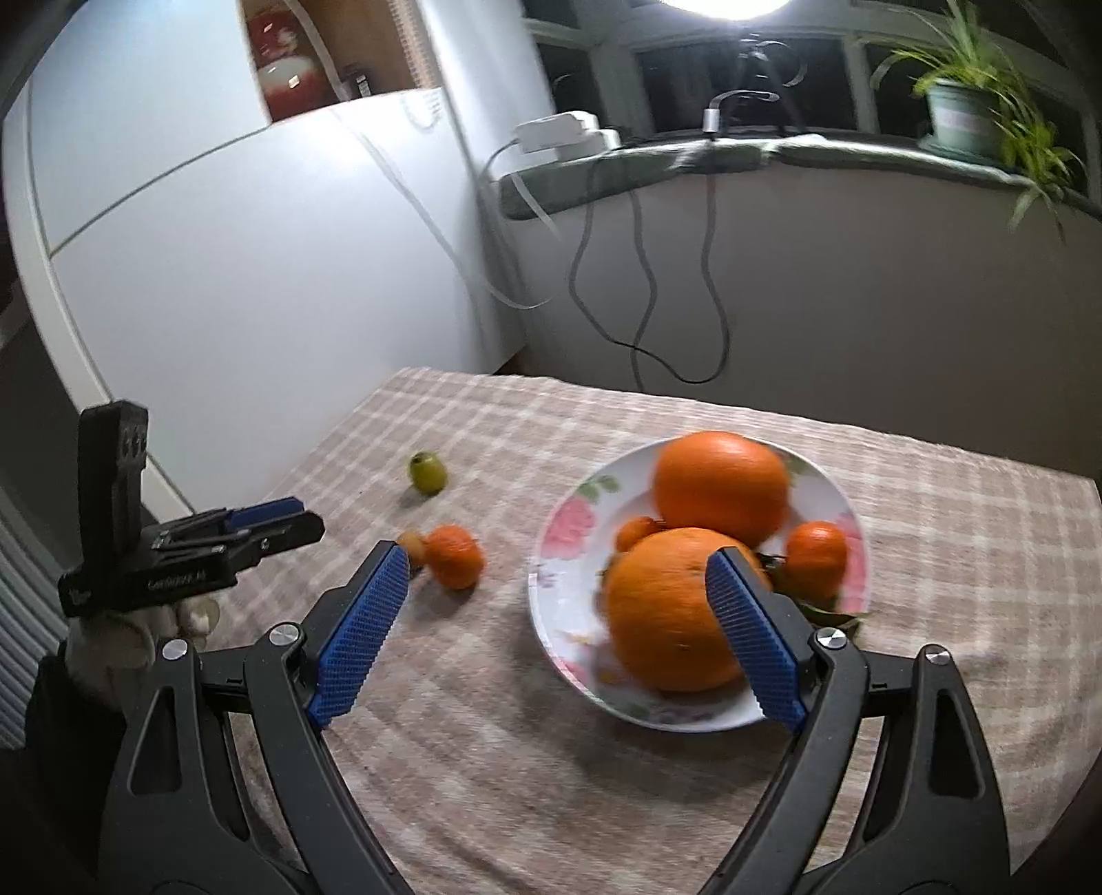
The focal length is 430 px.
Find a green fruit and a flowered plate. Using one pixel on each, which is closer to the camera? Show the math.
Green fruit: at (426, 470), depth: about 33.3 cm
Flowered plate: at (579, 533), depth: about 24.0 cm
Compare the depths: 24.0 < 33.3
Answer: flowered plate
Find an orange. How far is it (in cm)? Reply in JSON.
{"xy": [724, 482], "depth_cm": 18.8}
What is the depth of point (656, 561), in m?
0.163
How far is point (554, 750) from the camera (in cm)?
16.2
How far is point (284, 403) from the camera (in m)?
0.448
